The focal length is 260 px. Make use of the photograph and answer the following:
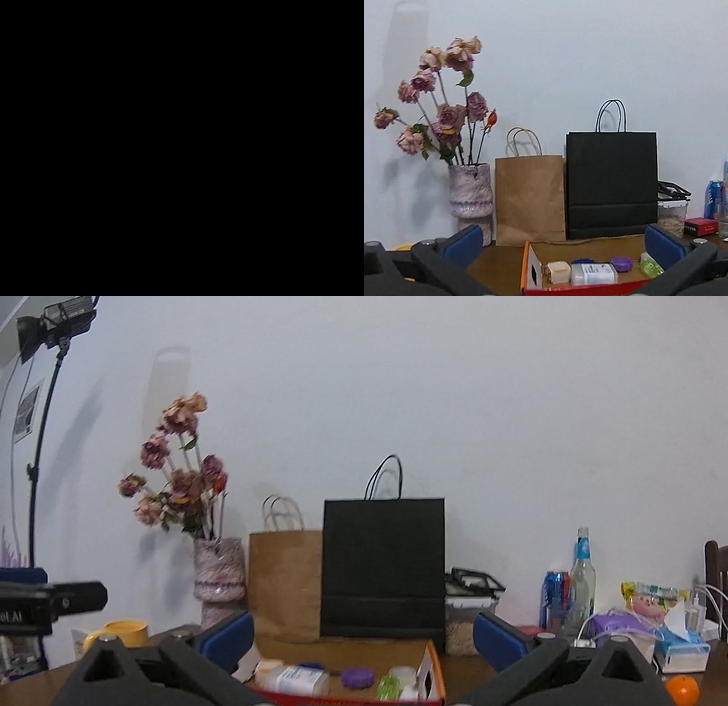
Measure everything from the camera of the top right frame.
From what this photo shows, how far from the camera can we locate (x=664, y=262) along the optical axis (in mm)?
105

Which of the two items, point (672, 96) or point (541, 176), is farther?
point (672, 96)

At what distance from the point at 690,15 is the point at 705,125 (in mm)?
447

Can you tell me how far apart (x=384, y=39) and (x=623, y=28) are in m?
0.935

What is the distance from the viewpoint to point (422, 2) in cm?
83.9

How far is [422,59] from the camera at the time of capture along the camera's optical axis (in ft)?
1.953

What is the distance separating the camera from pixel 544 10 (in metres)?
0.818

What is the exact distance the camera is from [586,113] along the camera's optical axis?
2.613 feet

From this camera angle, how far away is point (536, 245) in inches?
21.66

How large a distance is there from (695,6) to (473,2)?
2.853 ft

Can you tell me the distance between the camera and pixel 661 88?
792mm

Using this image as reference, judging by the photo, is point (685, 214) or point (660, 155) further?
point (660, 155)

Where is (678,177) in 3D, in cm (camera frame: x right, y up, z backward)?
(44.1, -9.5, -77.8)

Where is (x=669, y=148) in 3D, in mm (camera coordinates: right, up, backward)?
(410, 1, -783)

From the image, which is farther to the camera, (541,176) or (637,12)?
(637,12)

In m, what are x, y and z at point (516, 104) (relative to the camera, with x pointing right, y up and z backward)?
(-0.093, 0.139, -0.805)

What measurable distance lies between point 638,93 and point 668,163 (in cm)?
25.1

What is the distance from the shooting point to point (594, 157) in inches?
26.97

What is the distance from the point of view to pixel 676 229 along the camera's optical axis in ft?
2.203

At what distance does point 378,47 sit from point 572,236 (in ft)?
3.353

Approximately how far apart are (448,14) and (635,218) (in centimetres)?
94.8
